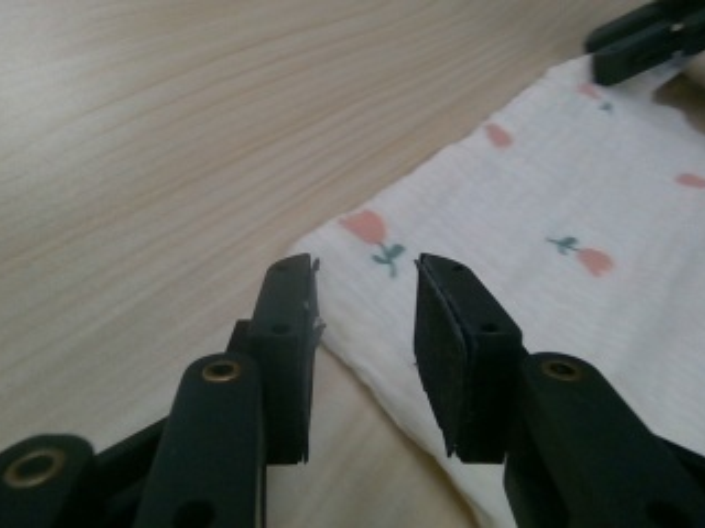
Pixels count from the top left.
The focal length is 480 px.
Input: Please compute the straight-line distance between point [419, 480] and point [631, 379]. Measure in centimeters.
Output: Somewhere around 9.2 cm.
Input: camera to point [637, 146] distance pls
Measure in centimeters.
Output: The depth is 27.0 cm.
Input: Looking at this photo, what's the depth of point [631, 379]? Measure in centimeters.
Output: Estimated at 17.4 cm.
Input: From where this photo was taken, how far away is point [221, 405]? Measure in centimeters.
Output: Depth: 6.3 cm.
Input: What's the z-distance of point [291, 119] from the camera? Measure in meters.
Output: Somewhere near 0.201 m.
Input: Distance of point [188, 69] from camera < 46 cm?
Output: yes
